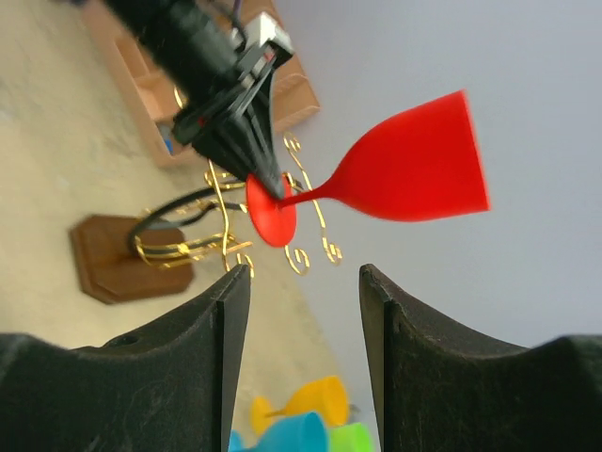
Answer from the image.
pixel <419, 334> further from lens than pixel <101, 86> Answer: No
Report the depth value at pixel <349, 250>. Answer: The depth is 99 cm.
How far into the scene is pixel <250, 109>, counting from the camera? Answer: The camera is 30 cm from pixel <250, 109>.
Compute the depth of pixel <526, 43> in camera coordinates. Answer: About 76 cm from the camera.
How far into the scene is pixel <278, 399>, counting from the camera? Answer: It's about 79 cm away.
